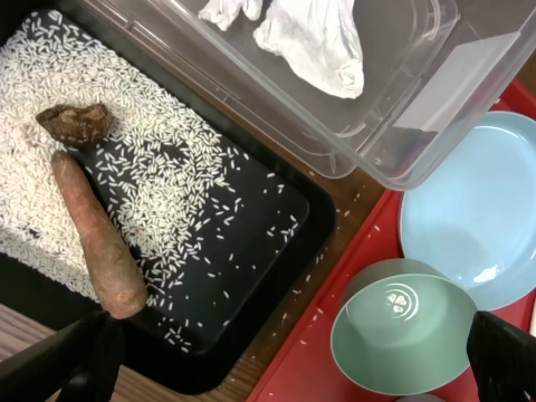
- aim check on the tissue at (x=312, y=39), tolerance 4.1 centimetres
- no
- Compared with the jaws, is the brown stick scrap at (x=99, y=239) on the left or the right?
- left
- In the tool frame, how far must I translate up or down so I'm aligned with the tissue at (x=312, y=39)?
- 6.2 centimetres up
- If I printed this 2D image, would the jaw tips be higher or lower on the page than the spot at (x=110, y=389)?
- higher
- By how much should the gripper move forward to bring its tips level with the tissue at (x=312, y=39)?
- 22.5 centimetres
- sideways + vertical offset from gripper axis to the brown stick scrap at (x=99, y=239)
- 13.8 centimetres left and 6.4 centimetres down
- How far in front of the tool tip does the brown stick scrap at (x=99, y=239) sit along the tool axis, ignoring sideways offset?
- 14.6 centimetres
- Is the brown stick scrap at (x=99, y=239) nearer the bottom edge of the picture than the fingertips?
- no
